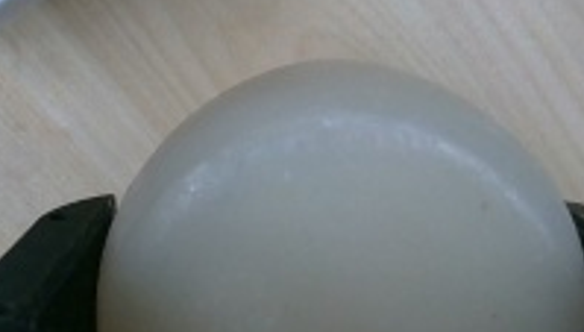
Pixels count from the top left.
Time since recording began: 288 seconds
### what is distance of the pale ball at 344,295 to the camera
Reply in plain English.
The camera sees the pale ball at 344,295 at a depth of 7.5 centimetres.

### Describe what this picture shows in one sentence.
A pale, smooth, rounded object sits between two dark gripper fingers, with a light wood-grain surface behind it.

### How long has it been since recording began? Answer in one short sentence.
It has been 288 seconds.

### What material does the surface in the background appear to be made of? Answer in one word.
Wood

### What distance is the point at 115,177 from the camera at? Reply in plain English.
The camera sees the point at 115,177 at a depth of 17.7 centimetres.

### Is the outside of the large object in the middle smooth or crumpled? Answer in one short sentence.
It is smooth.

